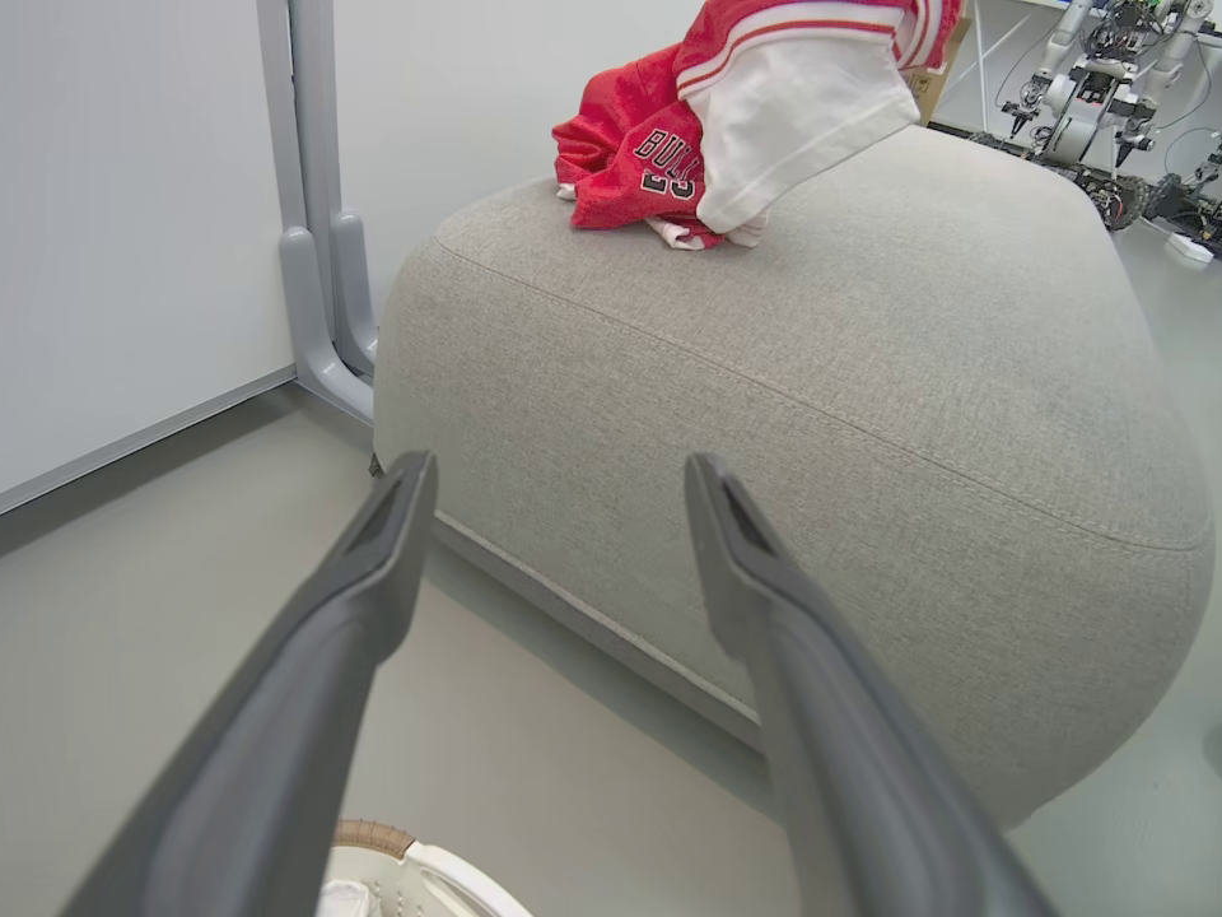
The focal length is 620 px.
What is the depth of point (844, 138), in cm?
33.1
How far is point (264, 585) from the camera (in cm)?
57.4
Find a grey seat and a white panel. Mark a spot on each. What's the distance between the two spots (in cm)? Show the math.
Grey seat: at (810, 381), depth ~ 34.7 cm
White panel: at (810, 89), depth ~ 33.2 cm
Gap in the image plane ~ 15.8 cm
Depth gap = 34.7 - 33.2 = 1.5 cm
Total distance = sqrt(gap in the image plane**2 + depth gap**2) = sqrt(15.8**2 + 1.5**2) = 15.9 cm
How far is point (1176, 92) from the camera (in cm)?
241.4
